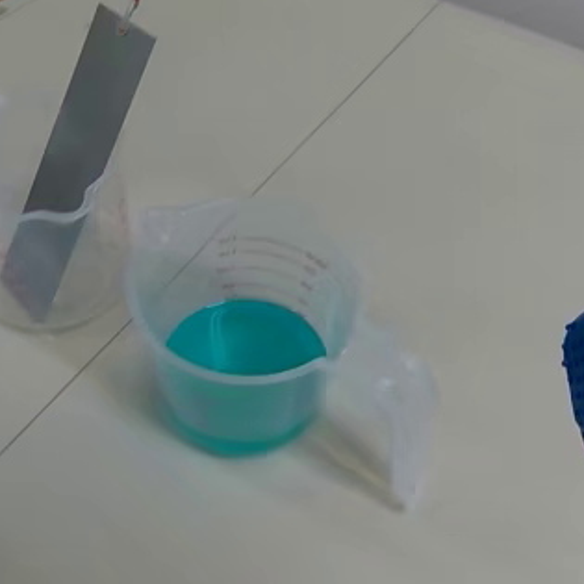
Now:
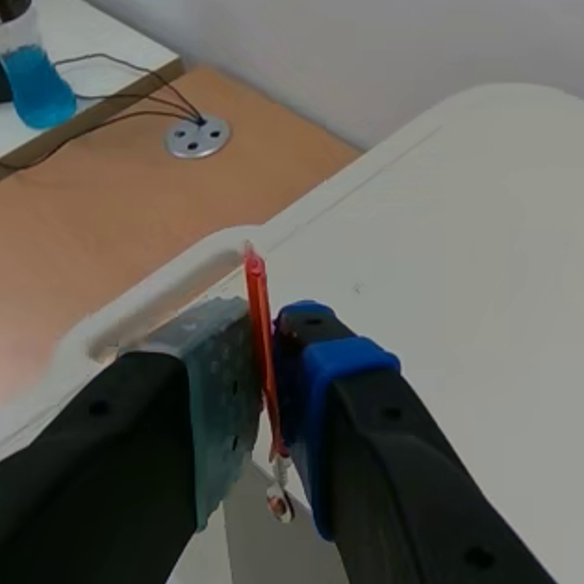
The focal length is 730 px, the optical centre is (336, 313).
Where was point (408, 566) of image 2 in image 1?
on the gripper
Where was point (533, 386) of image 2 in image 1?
[209, 73]
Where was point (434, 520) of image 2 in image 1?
on the gripper
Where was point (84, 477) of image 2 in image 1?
on the gripper
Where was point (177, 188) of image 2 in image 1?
out of view
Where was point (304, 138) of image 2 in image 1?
hidden
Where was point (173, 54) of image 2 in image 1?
out of view
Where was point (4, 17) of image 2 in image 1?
out of view
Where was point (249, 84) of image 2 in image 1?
out of view
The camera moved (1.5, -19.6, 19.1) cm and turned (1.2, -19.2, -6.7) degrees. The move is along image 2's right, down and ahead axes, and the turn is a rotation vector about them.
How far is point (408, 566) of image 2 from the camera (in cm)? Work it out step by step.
Match in image 1: it moves with the camera, so can't triangulate
Estimated depth ≈ 6.7 cm
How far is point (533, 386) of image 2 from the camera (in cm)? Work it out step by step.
Match in image 1: (209, 73)
Lens distortion: small
Without the rotation = (209, 73) rotated by (-1.2, 19.2, 6.7) degrees = (484, 90)
Disparity in y = 90 − 386 = -296 px
Pixels from centre = 90 − 313 = -223 px
Depth = (focal length × move down − pixels from centre × move ahead) / disparity = (730 × (-19.6) − (-223) × 19.1) / (-296) = (-14308 − (-4259.3)) / (-296) = -10048.7 / (-296) = 33.9 cm
